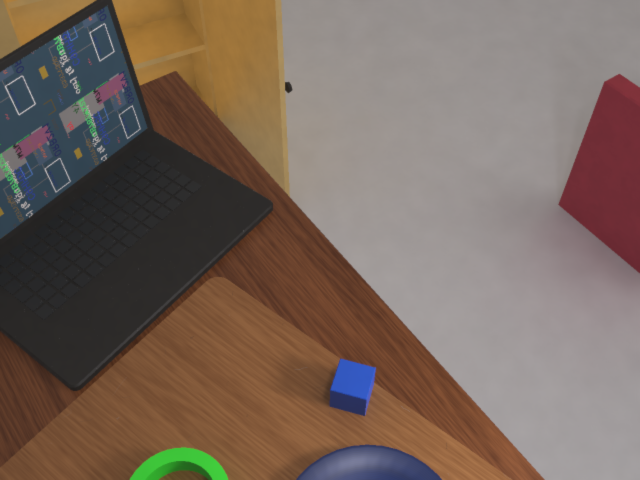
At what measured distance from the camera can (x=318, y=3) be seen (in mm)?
2751

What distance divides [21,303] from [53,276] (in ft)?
0.16

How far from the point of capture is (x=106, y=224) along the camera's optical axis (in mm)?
961

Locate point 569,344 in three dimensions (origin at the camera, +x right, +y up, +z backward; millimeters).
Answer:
(612, -256, -1868)

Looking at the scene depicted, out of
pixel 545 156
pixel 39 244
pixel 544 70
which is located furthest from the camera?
pixel 544 70

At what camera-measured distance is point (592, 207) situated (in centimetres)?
203.3

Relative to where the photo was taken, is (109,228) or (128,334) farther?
(109,228)

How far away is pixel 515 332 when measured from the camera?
188.9 centimetres

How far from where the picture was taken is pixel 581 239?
81.62 inches

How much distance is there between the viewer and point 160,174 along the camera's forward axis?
1016mm

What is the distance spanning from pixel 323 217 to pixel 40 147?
1.24 metres

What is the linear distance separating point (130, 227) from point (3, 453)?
0.30 m

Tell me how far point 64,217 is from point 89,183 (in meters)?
0.06

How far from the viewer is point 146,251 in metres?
0.94

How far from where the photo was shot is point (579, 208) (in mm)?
2078

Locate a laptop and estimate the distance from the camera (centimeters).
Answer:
(98, 201), 98.5 centimeters

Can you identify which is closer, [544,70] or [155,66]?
[155,66]

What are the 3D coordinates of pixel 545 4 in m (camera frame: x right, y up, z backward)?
(0.814, 0.851, -2.750)
